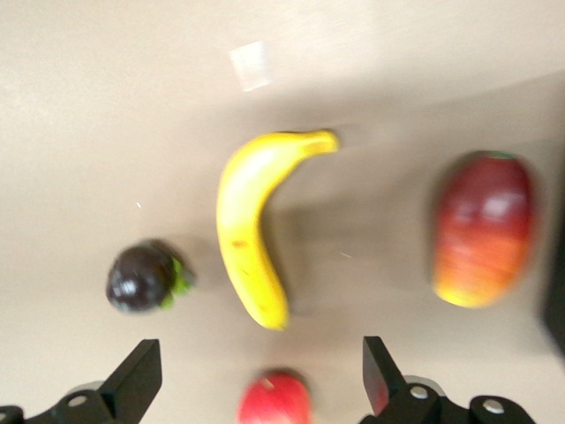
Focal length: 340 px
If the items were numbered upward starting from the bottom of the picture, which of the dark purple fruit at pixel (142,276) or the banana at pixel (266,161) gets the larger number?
the banana

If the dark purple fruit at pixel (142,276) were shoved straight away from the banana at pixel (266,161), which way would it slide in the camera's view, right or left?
left

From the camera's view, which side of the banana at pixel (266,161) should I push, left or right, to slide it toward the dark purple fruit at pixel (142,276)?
right

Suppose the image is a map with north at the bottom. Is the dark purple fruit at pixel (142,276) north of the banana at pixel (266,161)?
yes

